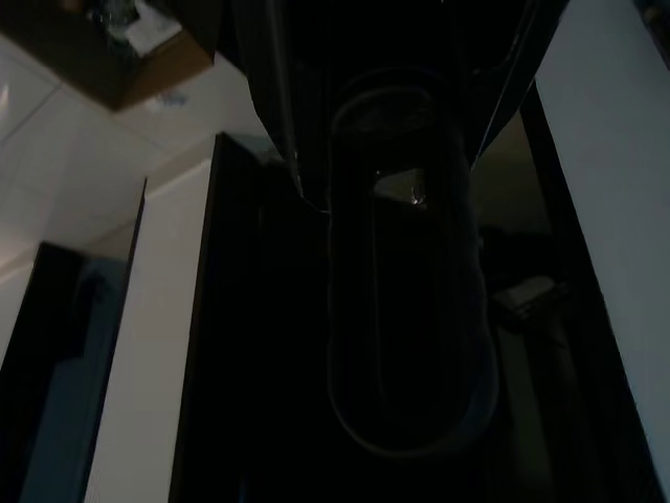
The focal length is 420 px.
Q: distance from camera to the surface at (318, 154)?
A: It's 7.2 cm away.
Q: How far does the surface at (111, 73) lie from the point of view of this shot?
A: It's roughly 85.3 cm from the lens.
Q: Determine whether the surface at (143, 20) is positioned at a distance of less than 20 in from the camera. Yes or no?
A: No.
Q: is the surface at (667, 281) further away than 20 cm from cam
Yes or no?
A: Yes.
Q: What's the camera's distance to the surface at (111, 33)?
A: It's about 80.5 cm away.
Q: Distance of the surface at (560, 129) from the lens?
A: Approximately 62.3 cm.
